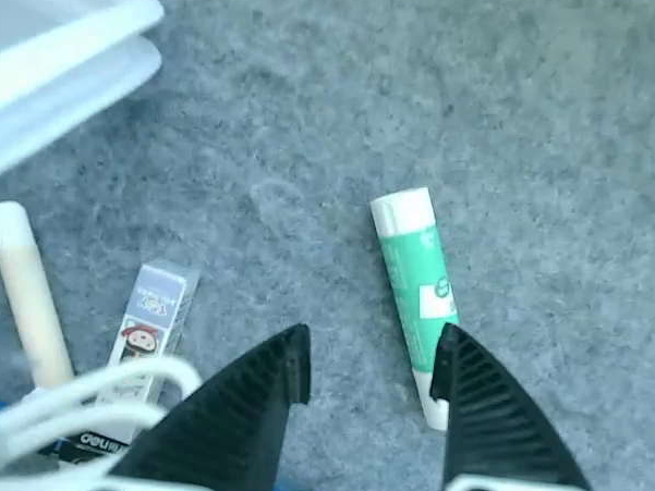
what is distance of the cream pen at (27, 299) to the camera 6.6 inches or so.
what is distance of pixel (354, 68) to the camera 6.7 inches or so.
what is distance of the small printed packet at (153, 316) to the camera 6.4 inches or so.
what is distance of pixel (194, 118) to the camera 6.7 inches or so.
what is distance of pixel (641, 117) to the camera 6.8 inches or so.
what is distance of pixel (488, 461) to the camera 3.2 inches or so.
